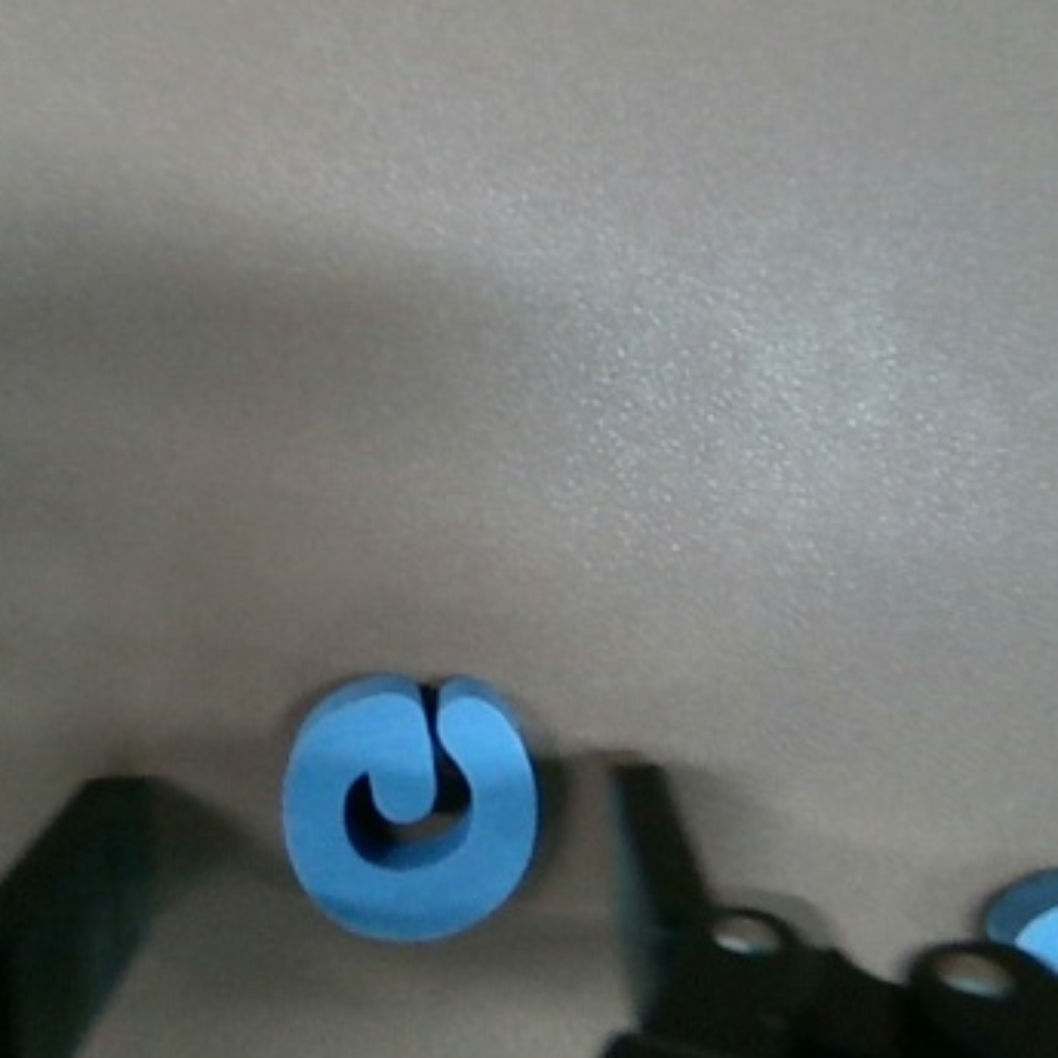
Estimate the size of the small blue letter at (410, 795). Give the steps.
Physical span ≈ 3.2 cm
Opposite edges: (410, 681), (410, 939)
Span in pixels = 939 - 681 = 258 px
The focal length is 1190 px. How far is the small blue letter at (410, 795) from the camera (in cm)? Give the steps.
Depth = focal length × physical span / span in pixels = 1190 × 3.2 / 258 = 14.8 cm
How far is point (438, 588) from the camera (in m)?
0.150
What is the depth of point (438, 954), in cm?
15.1
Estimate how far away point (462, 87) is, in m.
0.149
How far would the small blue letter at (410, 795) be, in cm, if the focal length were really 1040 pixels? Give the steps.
Depth = focal length × physical span / span in pixels = 1040 × 3.2 / 258 = 12.9 cm
